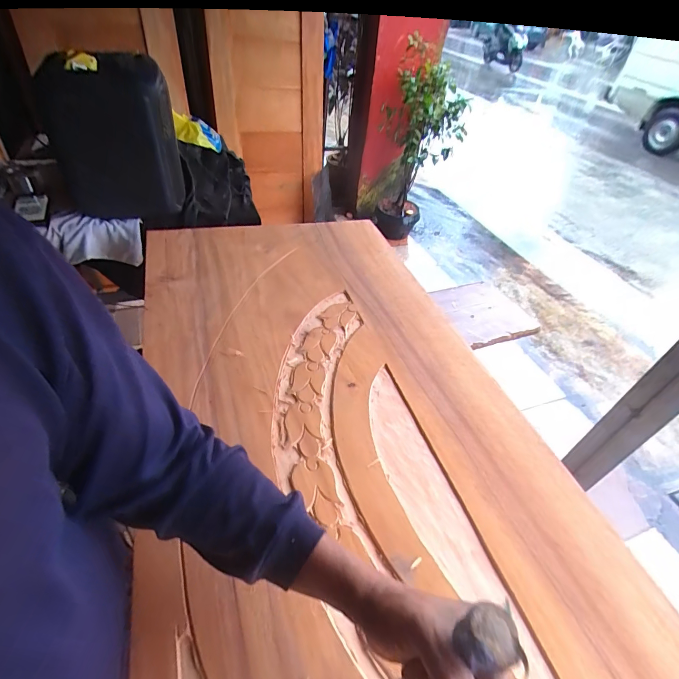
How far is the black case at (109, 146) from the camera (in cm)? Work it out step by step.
Edge pixels: (108, 52), (108, 219)
Physical span ≈ 39.1 cm
Span in the image = 219 - 52 = 167 px
Focal length ≈ 390 px
Distance from the camera = focal length * physical span / span in the image = 390 * 39.1 / 167 = 91.3 cm
